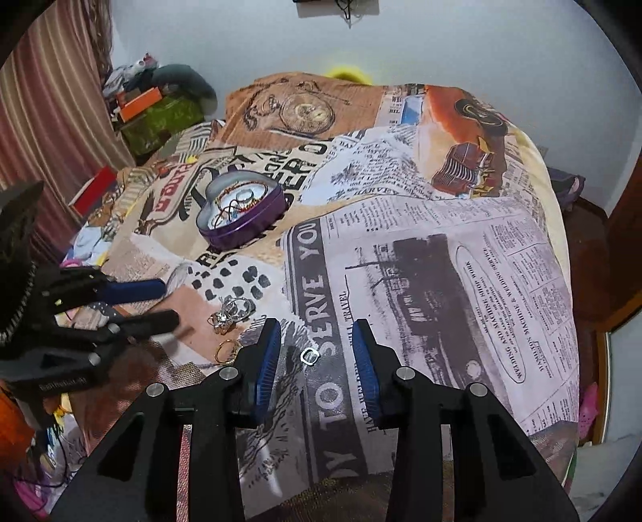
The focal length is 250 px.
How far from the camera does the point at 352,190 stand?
26.4cm

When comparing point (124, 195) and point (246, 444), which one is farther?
point (124, 195)

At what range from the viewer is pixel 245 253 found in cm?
20.3

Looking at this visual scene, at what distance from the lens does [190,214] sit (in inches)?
12.12

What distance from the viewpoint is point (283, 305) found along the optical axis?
172 mm

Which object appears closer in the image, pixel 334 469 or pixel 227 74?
pixel 334 469

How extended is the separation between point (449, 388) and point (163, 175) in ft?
1.553

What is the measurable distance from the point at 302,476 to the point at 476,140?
22.46 inches

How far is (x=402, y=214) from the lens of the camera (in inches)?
8.38

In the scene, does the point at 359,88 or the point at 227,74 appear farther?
the point at 227,74

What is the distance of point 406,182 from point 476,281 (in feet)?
0.423

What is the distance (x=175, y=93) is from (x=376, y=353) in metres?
1.762

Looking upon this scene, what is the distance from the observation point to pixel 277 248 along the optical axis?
0.642ft

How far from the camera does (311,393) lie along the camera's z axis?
0.127 metres

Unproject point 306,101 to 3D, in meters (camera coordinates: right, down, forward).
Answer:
(-0.016, -0.395, 0.503)

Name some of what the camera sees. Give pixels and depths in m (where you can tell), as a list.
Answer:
- small silver ring (310,356)
- gold ring (226,350)
- purple heart-shaped tin (241,215): 0.251 m
- striped curtain (52,121)

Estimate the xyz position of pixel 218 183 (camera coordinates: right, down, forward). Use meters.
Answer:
(-0.119, -0.103, 0.284)

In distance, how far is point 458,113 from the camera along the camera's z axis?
1.414 ft
